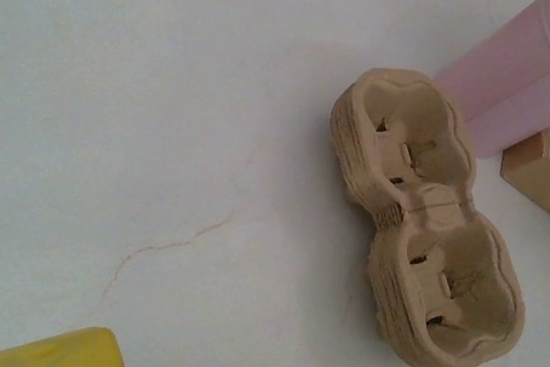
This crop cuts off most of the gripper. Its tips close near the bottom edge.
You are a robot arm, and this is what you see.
Is the gripper lined up with the carriers at x=428, y=222 to within 5 cm? Reply YES or NO.
NO
Distance from the jaw tips to the carriers at x=428, y=222 along the approach axis? (in centimetres) Reply in plain English.
Along the tool axis, the carriers at x=428, y=222 sit beyond the tool tip by 21.0 cm.
